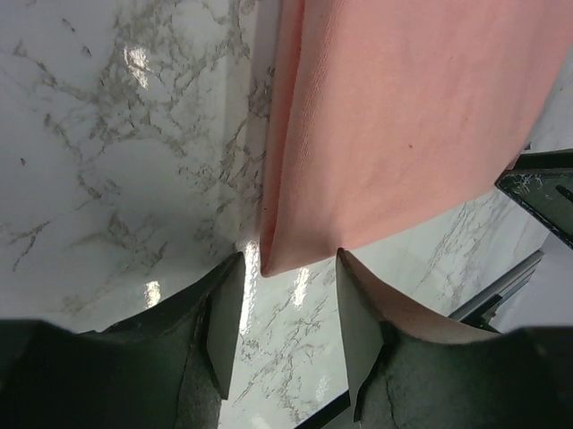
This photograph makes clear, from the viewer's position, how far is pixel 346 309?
11.9 cm

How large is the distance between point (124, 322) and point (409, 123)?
12.5 centimetres

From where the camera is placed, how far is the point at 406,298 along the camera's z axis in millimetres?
94

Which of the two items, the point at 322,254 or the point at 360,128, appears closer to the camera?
the point at 360,128

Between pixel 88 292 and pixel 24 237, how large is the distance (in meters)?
0.03

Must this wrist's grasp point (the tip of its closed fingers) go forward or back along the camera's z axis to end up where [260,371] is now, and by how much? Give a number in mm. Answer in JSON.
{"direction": "forward", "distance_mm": 61}

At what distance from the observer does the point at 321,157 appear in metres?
0.12

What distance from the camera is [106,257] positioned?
0.11 m

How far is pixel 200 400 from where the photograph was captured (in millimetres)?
80

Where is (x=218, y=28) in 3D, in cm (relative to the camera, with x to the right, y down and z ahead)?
(-2.1, -5.4, 10.0)

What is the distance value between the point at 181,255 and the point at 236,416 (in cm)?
14.2

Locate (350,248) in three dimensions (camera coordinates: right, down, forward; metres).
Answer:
(0.027, 0.015, 0.161)

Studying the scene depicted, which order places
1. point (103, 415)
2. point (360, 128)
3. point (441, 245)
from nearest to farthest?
point (103, 415), point (360, 128), point (441, 245)

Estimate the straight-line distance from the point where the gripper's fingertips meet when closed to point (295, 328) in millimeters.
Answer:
80

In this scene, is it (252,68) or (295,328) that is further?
(295,328)

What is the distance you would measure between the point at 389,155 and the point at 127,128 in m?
0.10

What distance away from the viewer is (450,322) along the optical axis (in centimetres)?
7.6

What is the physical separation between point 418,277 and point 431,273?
2.4cm

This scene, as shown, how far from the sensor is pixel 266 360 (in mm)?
208

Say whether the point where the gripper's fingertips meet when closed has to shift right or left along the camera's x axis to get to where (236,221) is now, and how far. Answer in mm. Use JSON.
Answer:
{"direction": "left", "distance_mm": 20}

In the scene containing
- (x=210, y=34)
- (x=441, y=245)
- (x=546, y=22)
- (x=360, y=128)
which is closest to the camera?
(x=210, y=34)

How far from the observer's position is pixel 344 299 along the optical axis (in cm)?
12.2

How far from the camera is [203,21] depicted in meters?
0.10

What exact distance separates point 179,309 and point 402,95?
4.29 inches

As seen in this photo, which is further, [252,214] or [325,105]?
[252,214]

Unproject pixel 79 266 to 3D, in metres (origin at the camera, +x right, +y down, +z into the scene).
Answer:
(-0.066, 0.016, 0.108)

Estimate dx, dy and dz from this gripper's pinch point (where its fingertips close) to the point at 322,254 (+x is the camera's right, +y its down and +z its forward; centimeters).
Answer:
(1.5, -0.2, 0.0)
